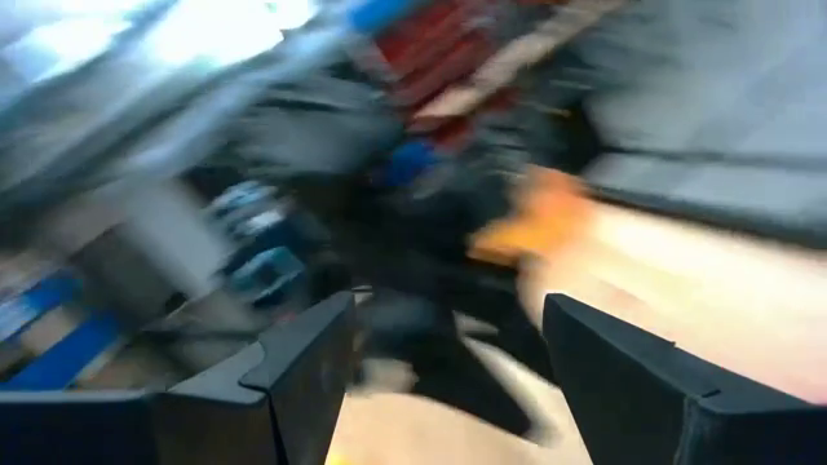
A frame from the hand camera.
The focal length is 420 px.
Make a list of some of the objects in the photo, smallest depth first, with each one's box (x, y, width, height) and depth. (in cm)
orange object: [469, 167, 120, 99], 60.8 cm
teal object: [230, 247, 75, 62], 267.5 cm

